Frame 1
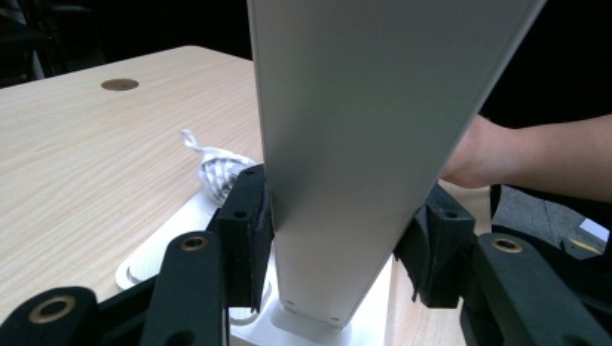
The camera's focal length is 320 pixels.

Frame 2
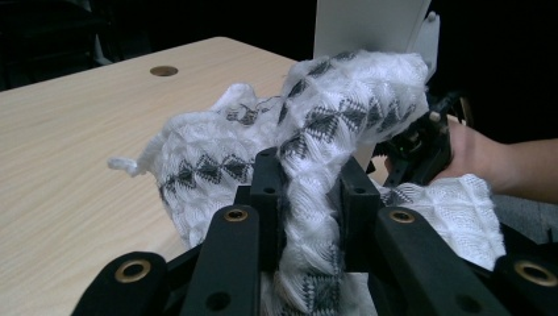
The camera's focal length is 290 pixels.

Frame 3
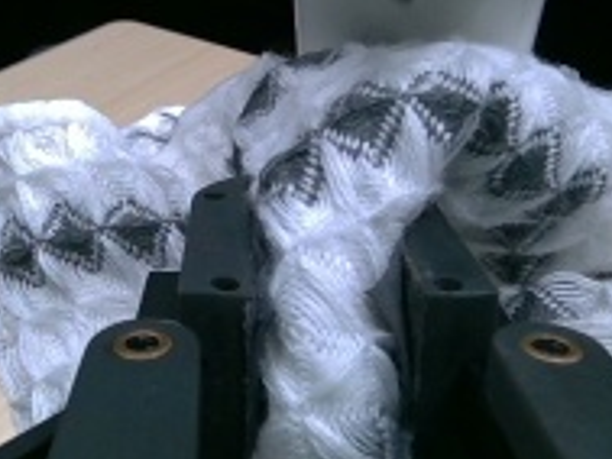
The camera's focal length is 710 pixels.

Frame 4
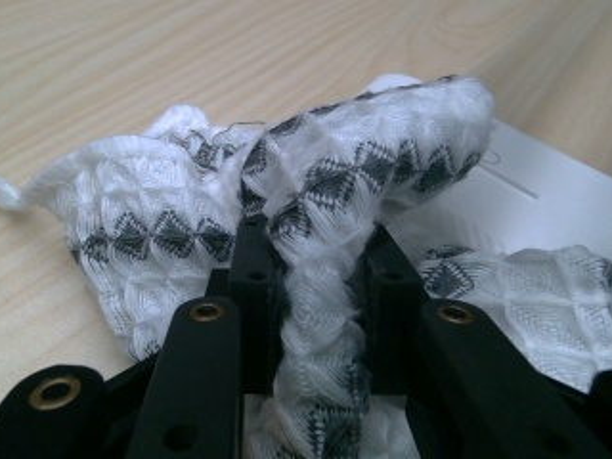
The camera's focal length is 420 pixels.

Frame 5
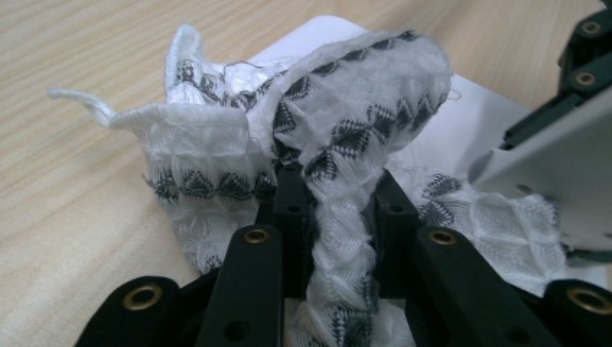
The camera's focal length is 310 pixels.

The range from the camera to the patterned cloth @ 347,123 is 0.081 m.
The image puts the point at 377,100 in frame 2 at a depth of 0.093 m.
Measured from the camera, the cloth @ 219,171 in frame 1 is 0.265 m away.
